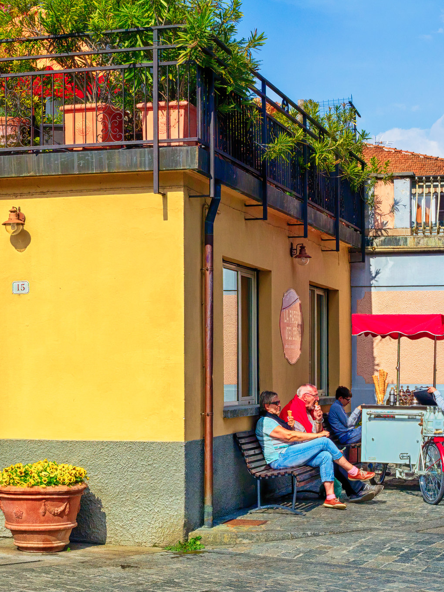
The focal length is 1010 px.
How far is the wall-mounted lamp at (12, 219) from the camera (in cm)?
972.7
